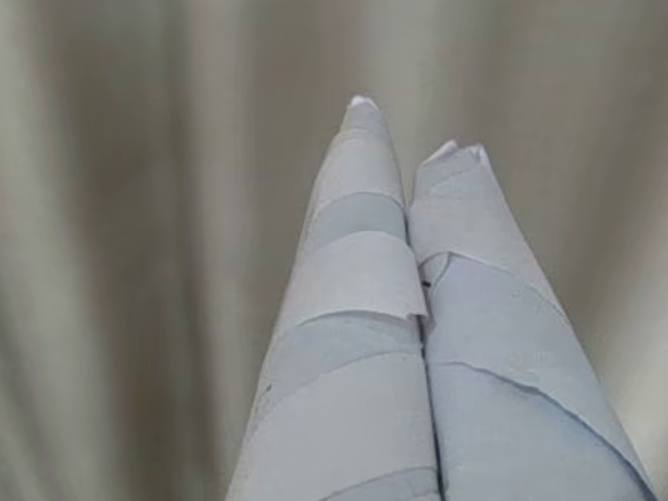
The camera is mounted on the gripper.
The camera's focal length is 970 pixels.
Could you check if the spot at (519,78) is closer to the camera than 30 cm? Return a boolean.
False

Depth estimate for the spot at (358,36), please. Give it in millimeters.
469 mm

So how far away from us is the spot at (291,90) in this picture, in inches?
19.5 in

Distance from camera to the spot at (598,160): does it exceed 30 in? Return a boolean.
False

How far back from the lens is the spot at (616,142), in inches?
18.5 in

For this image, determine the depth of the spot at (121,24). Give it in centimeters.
48.0 cm

